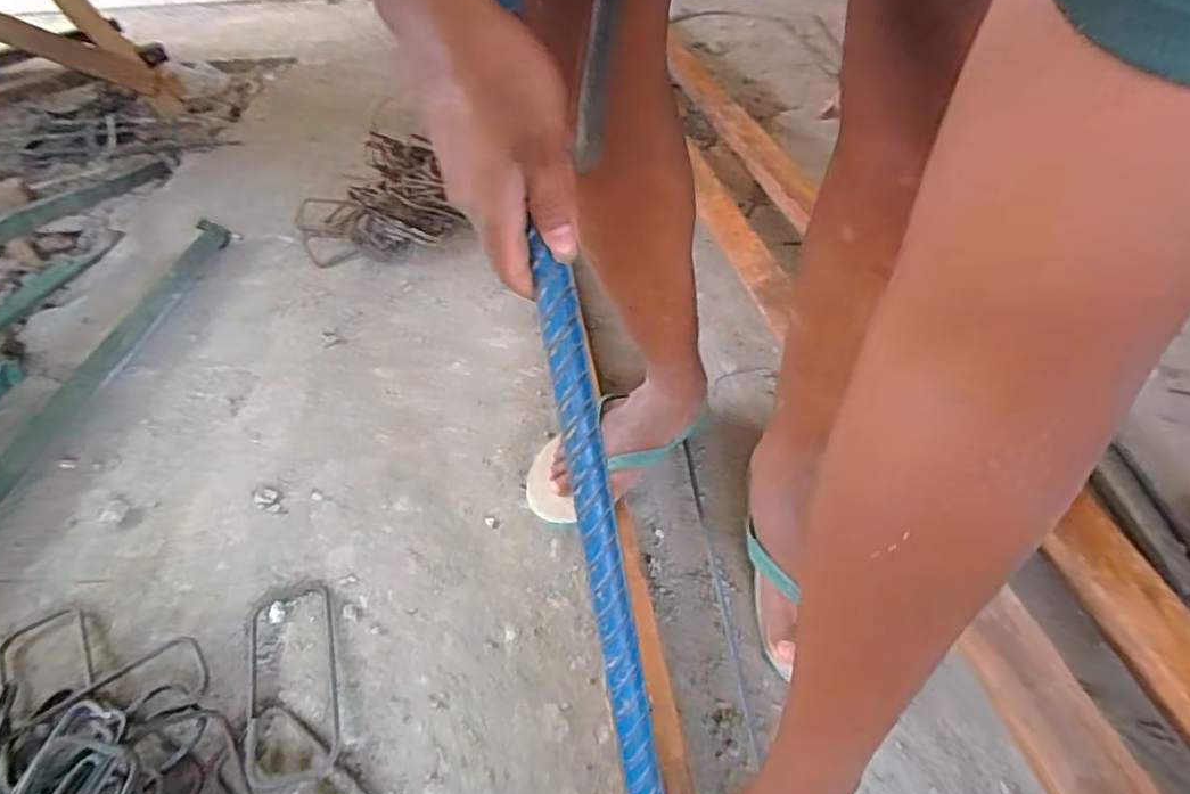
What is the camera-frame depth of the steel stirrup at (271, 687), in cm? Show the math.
Edge pixels: (292, 584), (292, 778)
True span parallel to the image plane ≈ 19.2 cm
Apparent span = 778 - 584 = 194 px
Focal length ≈ 650 px
Distance = focal length * true span / apparent span = 650 * 19.2 / 194 = 64.3 cm
